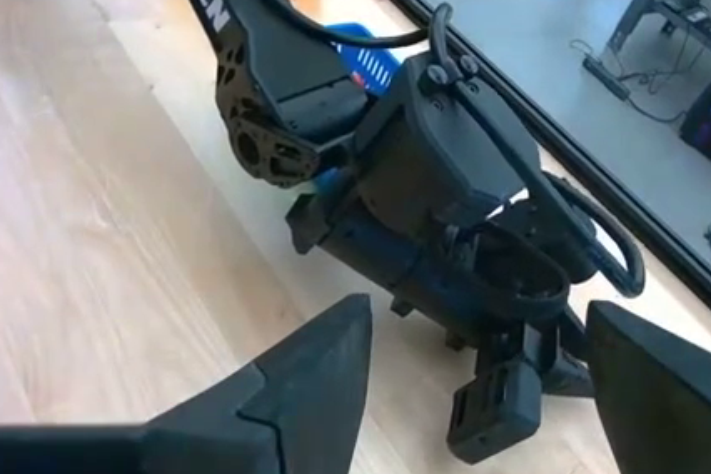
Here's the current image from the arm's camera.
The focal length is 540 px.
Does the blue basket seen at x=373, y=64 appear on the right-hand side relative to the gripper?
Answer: no
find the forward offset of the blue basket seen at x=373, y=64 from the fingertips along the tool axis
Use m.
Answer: 0.388 m.
